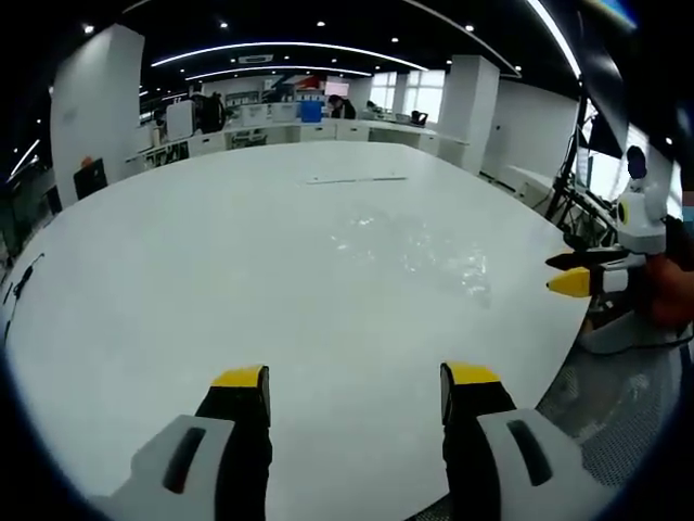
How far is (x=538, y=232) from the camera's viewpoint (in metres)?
0.484

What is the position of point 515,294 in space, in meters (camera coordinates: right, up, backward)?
(0.251, -0.046, -0.288)

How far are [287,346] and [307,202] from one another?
32.3 cm

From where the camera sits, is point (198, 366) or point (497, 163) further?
point (497, 163)

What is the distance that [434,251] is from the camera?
0.352 m

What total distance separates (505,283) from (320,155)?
0.728m

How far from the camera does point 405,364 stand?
0.198 metres

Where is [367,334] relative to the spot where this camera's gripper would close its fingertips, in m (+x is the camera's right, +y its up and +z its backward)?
(0.016, -0.020, -0.099)

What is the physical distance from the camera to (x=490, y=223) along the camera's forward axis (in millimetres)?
470

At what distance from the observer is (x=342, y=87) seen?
12.453 ft

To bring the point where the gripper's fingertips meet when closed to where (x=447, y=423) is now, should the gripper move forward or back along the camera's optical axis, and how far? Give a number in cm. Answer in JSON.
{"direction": "back", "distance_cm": 5.0}

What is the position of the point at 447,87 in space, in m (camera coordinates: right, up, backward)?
(1.866, 3.524, -3.241)

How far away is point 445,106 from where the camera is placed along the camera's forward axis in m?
3.488

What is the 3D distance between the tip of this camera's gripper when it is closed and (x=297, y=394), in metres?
0.083

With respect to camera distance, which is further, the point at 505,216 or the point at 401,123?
the point at 401,123

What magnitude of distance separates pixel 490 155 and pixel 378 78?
390.9 centimetres

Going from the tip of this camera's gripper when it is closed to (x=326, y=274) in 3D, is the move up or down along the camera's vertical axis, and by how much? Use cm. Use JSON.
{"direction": "up", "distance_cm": 3.9}

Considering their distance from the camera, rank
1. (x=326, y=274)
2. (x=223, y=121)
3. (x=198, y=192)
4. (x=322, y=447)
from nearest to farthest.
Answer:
(x=322, y=447) → (x=326, y=274) → (x=198, y=192) → (x=223, y=121)

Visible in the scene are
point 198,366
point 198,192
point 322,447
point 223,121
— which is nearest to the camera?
point 322,447

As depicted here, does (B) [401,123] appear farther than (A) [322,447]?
Yes

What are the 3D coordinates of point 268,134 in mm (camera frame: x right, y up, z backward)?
(-962, 1480, -2160)

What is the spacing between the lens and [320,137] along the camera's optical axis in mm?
2082

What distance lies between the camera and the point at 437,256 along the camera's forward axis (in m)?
0.341

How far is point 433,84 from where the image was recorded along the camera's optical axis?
3.535 metres

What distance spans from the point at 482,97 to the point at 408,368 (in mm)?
3648

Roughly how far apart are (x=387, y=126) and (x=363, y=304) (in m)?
2.748

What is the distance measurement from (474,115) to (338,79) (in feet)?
14.540
